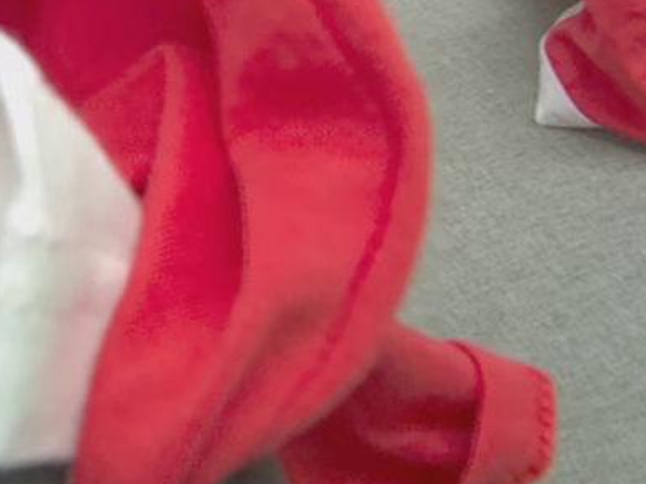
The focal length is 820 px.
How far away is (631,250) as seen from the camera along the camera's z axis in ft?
0.899

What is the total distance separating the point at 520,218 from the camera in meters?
0.285

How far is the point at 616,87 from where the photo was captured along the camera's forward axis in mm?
290

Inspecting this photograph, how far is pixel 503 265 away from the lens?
27.4cm

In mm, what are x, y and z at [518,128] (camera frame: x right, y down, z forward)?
(67, -41, 313)

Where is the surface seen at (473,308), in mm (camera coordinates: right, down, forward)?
(43, 19, 265)

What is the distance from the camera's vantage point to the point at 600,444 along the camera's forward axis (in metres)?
0.236

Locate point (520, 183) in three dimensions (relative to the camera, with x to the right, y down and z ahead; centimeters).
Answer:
(6.3, -2.0, 29.5)

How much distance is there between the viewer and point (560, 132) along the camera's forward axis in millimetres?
310

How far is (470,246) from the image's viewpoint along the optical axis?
27.9 cm

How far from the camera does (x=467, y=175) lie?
0.299 metres

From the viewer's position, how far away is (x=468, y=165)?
0.302 meters
